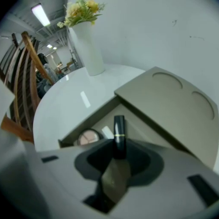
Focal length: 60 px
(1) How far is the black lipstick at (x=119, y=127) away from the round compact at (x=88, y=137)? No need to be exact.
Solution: approx. 6 cm
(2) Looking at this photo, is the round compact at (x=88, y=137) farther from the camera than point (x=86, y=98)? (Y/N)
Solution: N
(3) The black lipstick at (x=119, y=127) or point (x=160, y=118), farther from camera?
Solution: the black lipstick at (x=119, y=127)
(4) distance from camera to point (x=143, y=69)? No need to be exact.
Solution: approx. 25 cm
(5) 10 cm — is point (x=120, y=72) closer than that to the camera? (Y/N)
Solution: N
